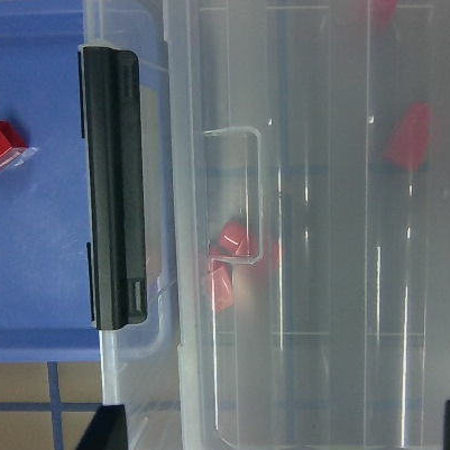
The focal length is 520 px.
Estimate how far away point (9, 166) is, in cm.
48.7
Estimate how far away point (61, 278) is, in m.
0.50
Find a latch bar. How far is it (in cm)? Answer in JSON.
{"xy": [117, 219], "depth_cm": 31.8}
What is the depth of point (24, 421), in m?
0.53
